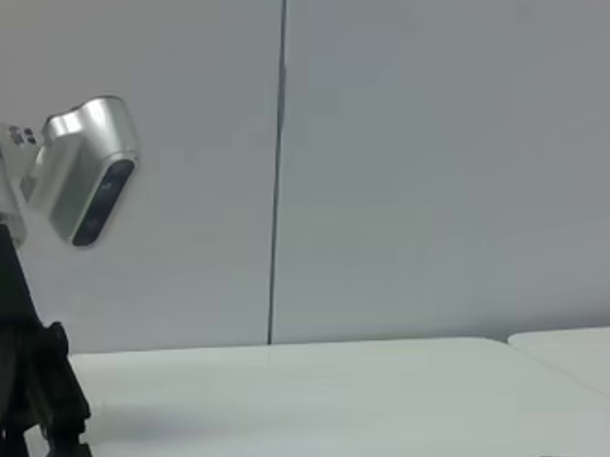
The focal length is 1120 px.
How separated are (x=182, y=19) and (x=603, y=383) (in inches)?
16.48

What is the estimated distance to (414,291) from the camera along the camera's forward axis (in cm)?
95.3

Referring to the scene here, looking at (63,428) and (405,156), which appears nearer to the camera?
(63,428)

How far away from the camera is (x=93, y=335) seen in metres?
0.86

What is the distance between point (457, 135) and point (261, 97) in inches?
6.89

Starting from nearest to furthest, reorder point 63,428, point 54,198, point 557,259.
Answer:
point 63,428 < point 54,198 < point 557,259

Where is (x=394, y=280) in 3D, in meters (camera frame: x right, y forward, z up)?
(0.076, 0.943, -0.044)

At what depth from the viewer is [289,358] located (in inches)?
34.67

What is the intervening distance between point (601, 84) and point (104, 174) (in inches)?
20.36

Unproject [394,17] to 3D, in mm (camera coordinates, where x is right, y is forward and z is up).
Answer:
(70, 886, 164)

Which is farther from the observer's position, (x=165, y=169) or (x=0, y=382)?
(x=165, y=169)

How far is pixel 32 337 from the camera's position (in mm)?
527

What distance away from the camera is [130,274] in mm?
858

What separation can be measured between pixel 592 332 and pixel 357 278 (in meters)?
0.23

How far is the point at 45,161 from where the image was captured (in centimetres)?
63.0

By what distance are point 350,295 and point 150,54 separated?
259 millimetres

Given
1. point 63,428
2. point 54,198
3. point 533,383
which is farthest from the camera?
point 533,383

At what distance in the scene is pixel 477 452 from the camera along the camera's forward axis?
2.292ft

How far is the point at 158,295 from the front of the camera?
86.9 centimetres

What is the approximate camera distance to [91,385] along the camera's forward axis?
787 mm

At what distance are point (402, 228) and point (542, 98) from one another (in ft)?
0.53

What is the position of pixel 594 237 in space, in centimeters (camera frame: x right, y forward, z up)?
(25.9, 100.8, -0.9)
